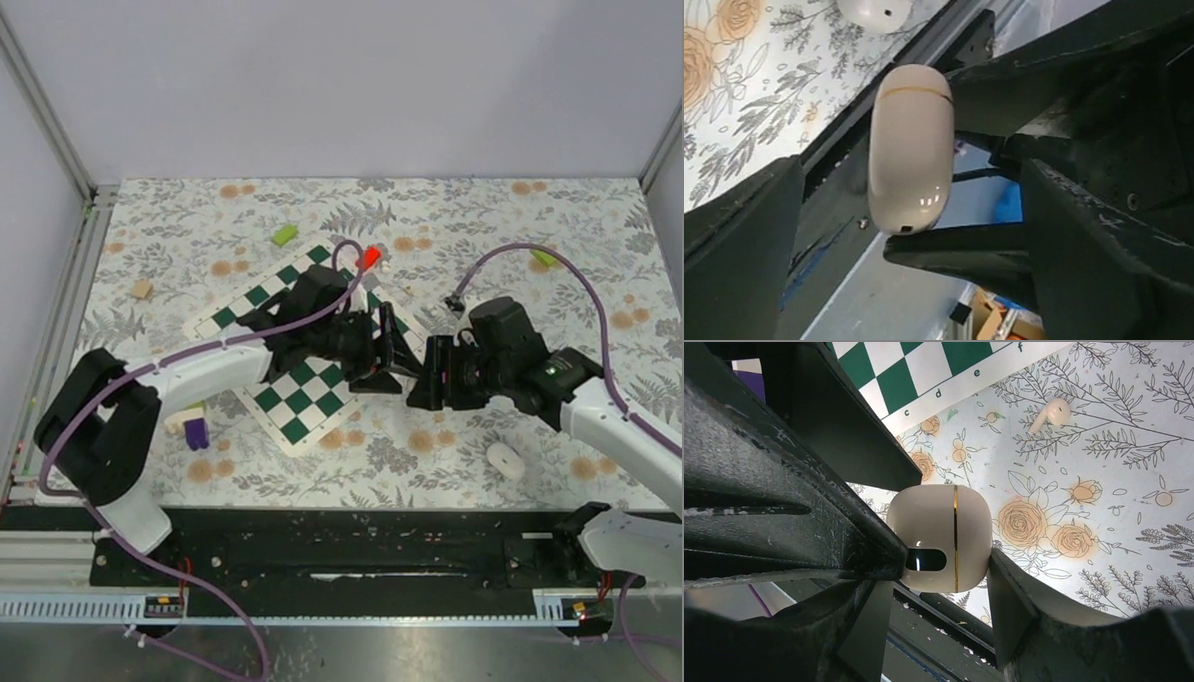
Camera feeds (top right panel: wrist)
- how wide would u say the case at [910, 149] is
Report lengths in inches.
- Roughly 0.9 in.
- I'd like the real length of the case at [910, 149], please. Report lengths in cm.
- Around 4.7 cm long.
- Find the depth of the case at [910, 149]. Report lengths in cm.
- About 14.4 cm from the camera.
